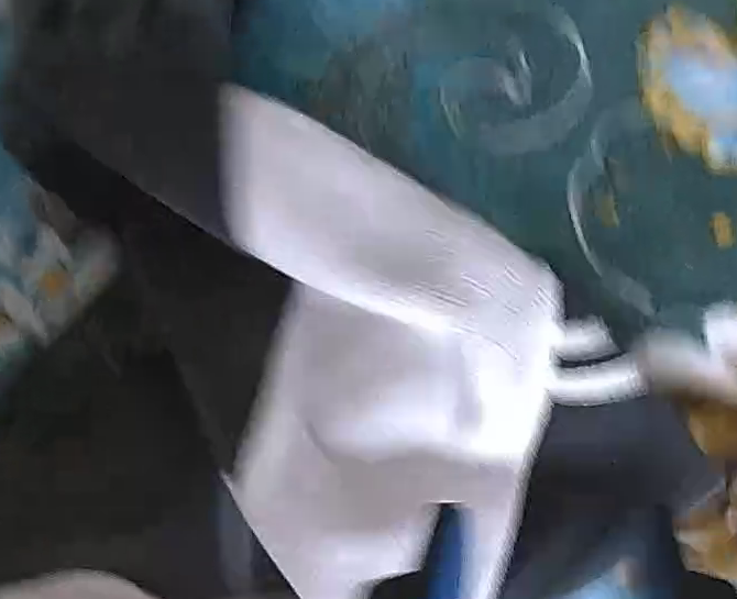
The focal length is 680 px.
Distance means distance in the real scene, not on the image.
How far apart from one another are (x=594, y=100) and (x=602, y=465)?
0.570 ft

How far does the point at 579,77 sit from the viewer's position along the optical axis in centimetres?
30.8

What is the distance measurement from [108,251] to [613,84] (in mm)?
280

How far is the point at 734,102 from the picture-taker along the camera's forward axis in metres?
0.286

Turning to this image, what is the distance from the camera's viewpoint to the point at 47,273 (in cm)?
37.9

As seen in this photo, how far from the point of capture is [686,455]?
26.9 centimetres

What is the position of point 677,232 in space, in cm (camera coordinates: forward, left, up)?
(28.8, -14.1, 3.3)

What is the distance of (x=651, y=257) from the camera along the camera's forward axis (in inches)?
11.44

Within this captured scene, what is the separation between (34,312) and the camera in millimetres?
379

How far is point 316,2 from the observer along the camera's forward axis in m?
0.350

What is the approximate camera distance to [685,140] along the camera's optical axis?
291mm

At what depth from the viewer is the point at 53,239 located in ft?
1.252

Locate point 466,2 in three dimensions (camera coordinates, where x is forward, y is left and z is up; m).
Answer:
(0.328, -0.044, 0.156)

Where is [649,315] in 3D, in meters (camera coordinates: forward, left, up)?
(0.288, -0.127, -0.007)

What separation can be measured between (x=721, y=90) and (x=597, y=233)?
99 millimetres

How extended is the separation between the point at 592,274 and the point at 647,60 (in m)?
0.113
